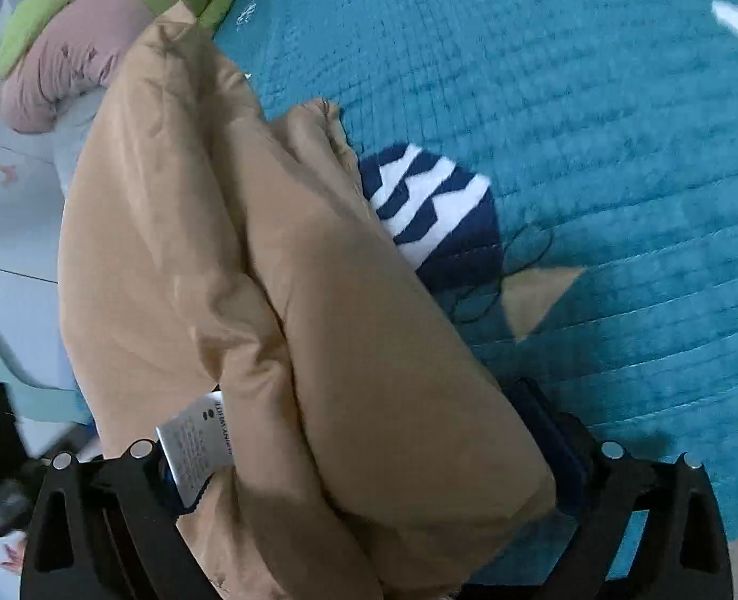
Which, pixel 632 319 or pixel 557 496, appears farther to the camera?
pixel 632 319

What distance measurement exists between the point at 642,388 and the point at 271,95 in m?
0.347

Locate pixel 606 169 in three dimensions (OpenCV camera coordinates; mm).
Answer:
(102, -56, 108)

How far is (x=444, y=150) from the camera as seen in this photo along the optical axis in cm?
15.4

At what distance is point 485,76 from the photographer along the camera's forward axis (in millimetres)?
143

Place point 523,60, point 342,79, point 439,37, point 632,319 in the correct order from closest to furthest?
1. point 632,319
2. point 523,60
3. point 439,37
4. point 342,79

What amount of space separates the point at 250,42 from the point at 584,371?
0.497 metres

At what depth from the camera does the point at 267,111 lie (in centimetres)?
25.7

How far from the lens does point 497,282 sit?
134mm

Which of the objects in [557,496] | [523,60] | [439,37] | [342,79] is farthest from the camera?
[342,79]

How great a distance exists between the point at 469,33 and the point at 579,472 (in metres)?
0.225

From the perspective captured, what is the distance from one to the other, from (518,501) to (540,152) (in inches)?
5.46

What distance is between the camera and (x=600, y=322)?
107 mm

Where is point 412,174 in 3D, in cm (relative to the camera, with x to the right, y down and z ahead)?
(2.2, -6.5, 16.3)

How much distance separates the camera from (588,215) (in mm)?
113

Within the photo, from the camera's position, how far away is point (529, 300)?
4.93 inches

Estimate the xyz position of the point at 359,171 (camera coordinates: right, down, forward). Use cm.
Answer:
(-0.6, -7.4, 18.2)

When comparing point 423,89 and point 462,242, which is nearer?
point 462,242

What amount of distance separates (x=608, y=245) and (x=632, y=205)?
0.88 inches

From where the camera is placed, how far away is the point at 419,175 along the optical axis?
0.160 metres

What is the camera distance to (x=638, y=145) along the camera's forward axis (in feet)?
0.321

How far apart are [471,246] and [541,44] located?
12.8cm

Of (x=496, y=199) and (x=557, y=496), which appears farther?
(x=496, y=199)
